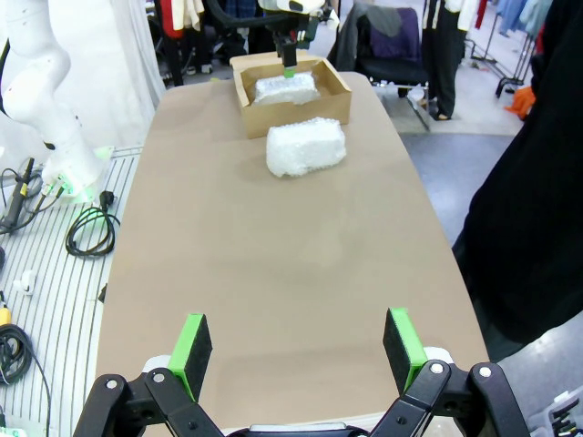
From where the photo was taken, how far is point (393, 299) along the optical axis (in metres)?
0.48

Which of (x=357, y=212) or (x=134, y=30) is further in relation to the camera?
(x=134, y=30)

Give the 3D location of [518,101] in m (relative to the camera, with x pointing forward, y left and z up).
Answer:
(2.346, -2.039, 1.114)

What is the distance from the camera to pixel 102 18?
4.177ft

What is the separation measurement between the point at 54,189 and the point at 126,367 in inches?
24.86

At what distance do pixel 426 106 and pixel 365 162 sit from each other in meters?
2.00

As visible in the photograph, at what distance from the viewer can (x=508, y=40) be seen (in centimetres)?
355.6

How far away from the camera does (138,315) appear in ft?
1.55

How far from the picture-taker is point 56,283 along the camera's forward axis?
644 millimetres

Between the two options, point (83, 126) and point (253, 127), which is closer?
point (253, 127)

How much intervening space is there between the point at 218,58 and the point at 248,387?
3.06 metres

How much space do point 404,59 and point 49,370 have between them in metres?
2.47

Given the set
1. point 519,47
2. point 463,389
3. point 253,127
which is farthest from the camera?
point 519,47

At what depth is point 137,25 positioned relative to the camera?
1604 mm

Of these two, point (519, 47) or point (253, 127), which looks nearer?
point (253, 127)

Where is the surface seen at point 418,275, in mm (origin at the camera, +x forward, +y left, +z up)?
(506, -204, -81)

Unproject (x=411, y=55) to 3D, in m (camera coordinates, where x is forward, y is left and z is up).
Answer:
(2.072, -0.860, 1.228)

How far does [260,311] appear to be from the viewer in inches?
18.78

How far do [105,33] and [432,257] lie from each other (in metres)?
1.81

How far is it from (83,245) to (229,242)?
44.1 cm

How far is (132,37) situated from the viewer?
1.57m

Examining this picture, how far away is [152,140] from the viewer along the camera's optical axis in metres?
0.73

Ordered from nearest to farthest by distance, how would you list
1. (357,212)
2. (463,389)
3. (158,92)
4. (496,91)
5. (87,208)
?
(463,389), (357,212), (87,208), (158,92), (496,91)
